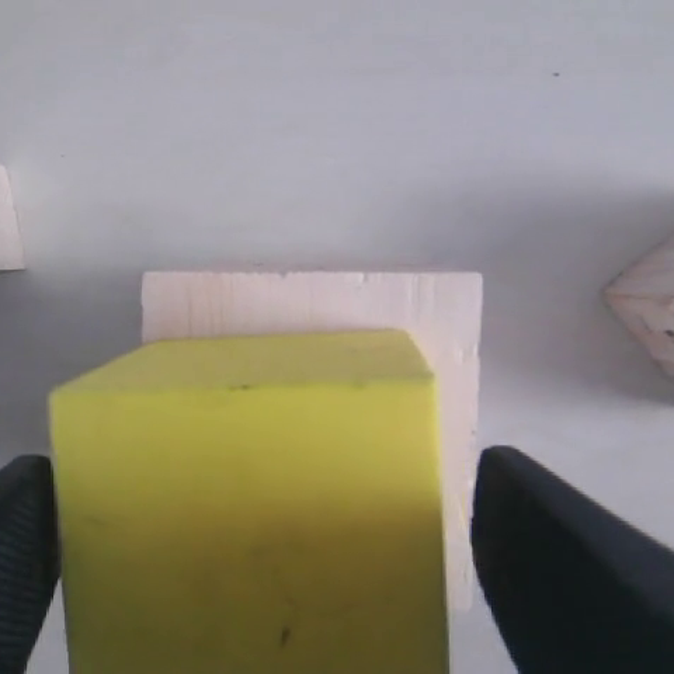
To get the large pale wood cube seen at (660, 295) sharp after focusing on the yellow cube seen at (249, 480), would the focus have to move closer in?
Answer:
No
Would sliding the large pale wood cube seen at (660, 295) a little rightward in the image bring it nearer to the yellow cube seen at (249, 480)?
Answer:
No
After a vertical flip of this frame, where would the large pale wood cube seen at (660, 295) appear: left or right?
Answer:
Right
